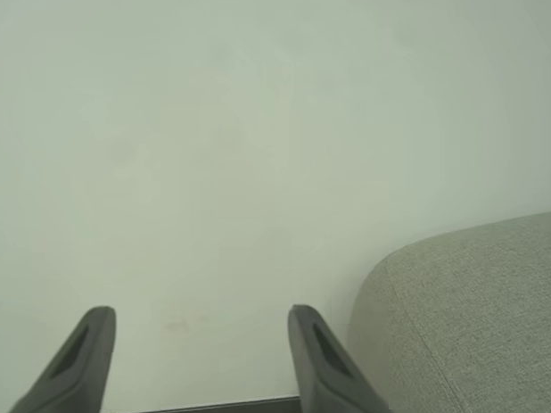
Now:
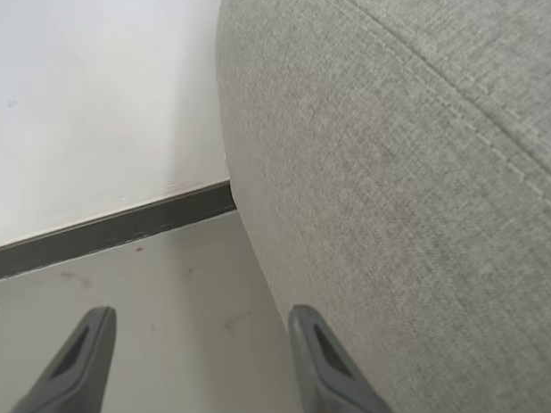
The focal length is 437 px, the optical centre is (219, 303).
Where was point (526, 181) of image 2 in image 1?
out of view
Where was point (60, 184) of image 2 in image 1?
[218, 376]
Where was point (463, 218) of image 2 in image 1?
out of view
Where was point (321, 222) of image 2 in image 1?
out of view
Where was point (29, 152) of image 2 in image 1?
[204, 354]
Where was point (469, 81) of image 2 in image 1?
out of view
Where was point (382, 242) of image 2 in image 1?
out of view
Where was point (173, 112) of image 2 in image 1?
hidden
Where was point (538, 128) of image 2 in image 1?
out of view
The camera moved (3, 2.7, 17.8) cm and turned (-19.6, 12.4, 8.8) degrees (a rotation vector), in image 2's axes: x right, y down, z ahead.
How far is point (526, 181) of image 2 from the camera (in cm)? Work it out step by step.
In image 1: out of view, so can't triangulate
Depth by eye ≈ 10.4 cm
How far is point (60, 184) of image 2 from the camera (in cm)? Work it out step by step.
In image 1: (218, 376)
Lens distortion: small
With the camera's turn undone = (218, 376) rotated by (19.6, -12.4, -8.8) degrees = (121, 232)
Disparity in x = 121 − 60 = 61 px
Pixels from centre = 121 − 219 = -98 px
Depth = (focal length × move right − pixels from centre × move ahead) / disparity = (437 × 3 − (-98) × 17.8) / 61 = (1311 − (-1744.4)) / 61 = 3055.4 / 61 = 50.1 cm
